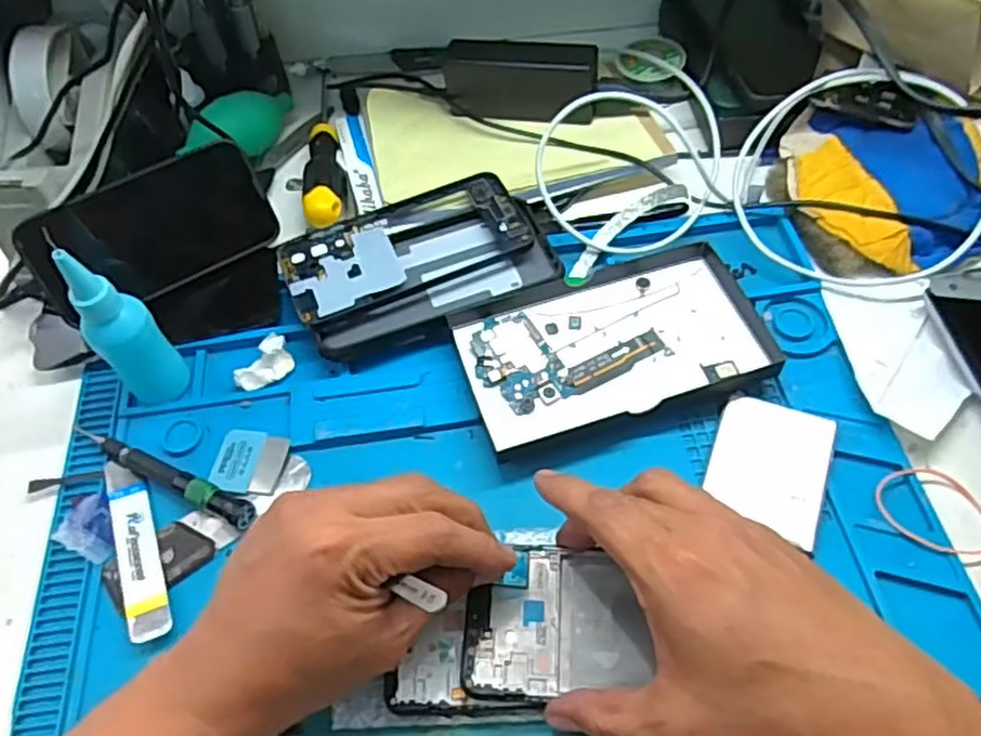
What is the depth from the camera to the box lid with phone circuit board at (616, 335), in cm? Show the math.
Edge pixels: (470, 388), (753, 306)
True size parallel to the image plane ≈ 18.1 cm
Apparent size = √((753 − 470)² + (388 − 306)²) = 295 px
Focal length ≈ 720 px
Depth = focal length × true size ÷ apparent size = 720 × 18.1 ÷ 295 = 44.2 cm
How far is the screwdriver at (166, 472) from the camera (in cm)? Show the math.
Edge pixels: (75, 428), (254, 520)
True size parallel to the image plane ≈ 11.6 cm
Apparent size = √((254 − 75)² + (520 − 428)²) = 201 px
Depth = focal length × true size ÷ apparent size = 720 × 11.6 ÷ 201 = 41.6 cm
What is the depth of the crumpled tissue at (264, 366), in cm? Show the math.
Edge pixels: (285, 337), (236, 386)
True size parallel to the image plane ≈ 4.3 cm
Apparent size = √((285 − 236)² + (386 − 337)²) = 69 px
Depth = focal length × true size ÷ apparent size = 720 × 4.3 ÷ 69 = 44.9 cm
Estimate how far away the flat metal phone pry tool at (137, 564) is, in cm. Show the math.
Edge pixels: (120, 466), (149, 642)
True size parallel to the image plane ≈ 9.8 cm
Apparent size = √((149 − 120)² + (642 − 466)²) = 178 px
Depth = focal length × true size ÷ apparent size = 720 × 9.8 ÷ 178 = 39.6 cm
